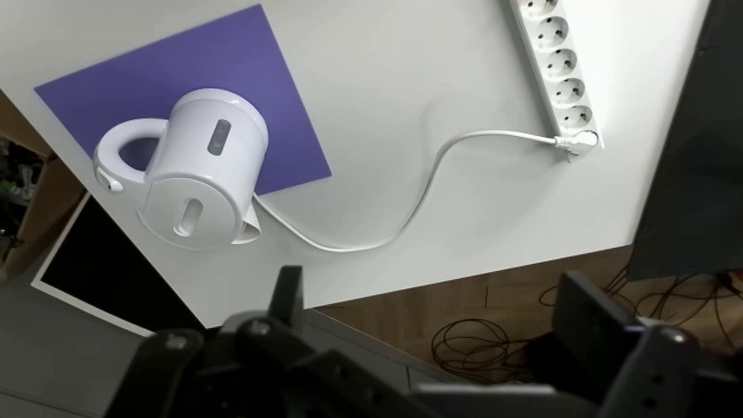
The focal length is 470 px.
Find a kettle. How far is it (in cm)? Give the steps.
Location: (209, 154)
Edge pixels: (94, 158), (259, 174)
Span in pixels = sqrt((259 - 94)^2 + (174 - 158)^2) = 166 px
True span ≈ 18.2 cm
Distance from the camera = focal length * true span / span in pixels = 470 * 18.2 / 166 = 51.5 cm
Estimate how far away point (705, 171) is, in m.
0.725
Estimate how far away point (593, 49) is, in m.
0.593
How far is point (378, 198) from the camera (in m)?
0.753
